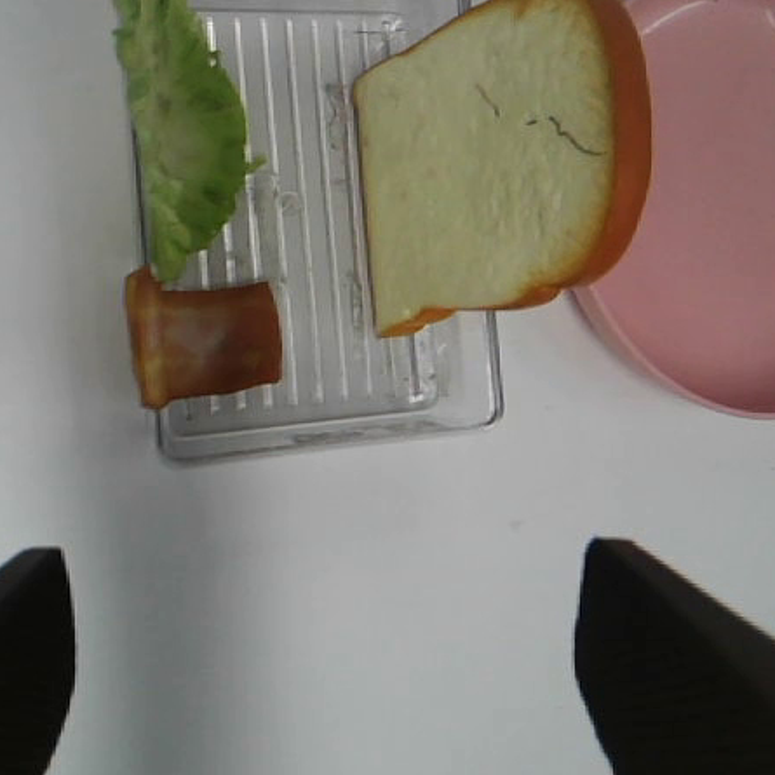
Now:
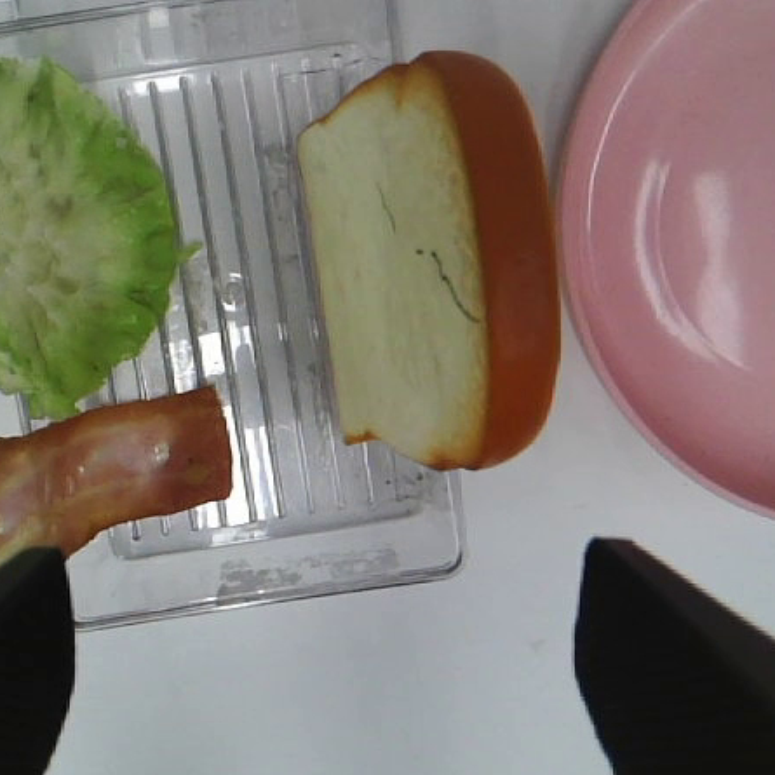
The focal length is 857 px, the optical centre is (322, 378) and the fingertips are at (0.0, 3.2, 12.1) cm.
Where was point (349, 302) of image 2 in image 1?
[413, 200]
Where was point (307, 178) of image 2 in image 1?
[367, 110]
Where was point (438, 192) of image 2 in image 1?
[562, 68]
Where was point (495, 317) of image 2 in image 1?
[618, 149]
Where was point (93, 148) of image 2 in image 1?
[189, 61]
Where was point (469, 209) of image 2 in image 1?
[601, 71]
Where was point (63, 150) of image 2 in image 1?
[167, 56]
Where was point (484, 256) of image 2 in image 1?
[614, 102]
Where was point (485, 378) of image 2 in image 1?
[604, 198]
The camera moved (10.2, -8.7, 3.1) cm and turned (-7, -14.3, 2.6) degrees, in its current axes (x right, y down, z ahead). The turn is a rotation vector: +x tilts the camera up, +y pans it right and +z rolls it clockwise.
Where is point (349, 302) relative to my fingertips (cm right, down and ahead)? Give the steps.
Same point in image 1: (413, 200)
Lens distortion: small
Without the rotation = (413, 200) rotated by (7, 14.3, -2.6) degrees = (636, 63)
Disparity in x = 636 - 349 = 287 px
Pixels from centre = 636 - 322 = 314 px
Depth = (focal length * move right - pixels from centre * move ahead) / disparity = (857 * 10.2 - 314 * 3.1) / 287 = (8741.4 - 973.4) / 287 = 7768 / 287 = 27.1 cm
Right of the camera = (x - centre x) * depth / focal length = (349 - 322) * 27.1 / 857 = 0.9 cm
Down from the camera = (y - centre y) * depth / focal length = (302 - 378) * 27.1 / 857 = -2.4 cm
Offset = (right, down, depth) - fingertips = (0.9, -2.4, 27.1) - (0.0, 3.2, 12.1) = (0.9, -5.6, 15.0) cm
Would the fingertips close on that exact spot? no
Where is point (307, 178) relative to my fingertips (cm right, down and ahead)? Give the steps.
Same point in image 1: (367, 110)
Lens distortion: small
Without the rotation = (367, 110) rotated by (7, 14.3, -2.6) degrees = (581, -33)
Disparity in x = 581 - 307 = 274 px
Pixels from centre = 581 - 322 = 259 px
Depth = (focal length * move right - pixels from centre * move ahead) / disparity = (857 * 10.2 - 259 * 3.1) / 274 = (8741.4 - 802.9) / 274 = 7938.5 / 274 = 29.0 cm
Right of the camera = (x - centre x) * depth / focal length = (307 - 322) * 29.0 / 857 = -0.5 cm
Down from the camera = (y - centre y) * depth / focal length = (178 - 378) * 29.0 / 857 = -6.8 cm
Offset = (right, down, depth) - fingertips = (-0.5, -6.8, 29.0) - (0.0, 3.2, 12.1) = (-0.5, -10.0, 16.9) cm
Would the fingertips close on that exact spot? no
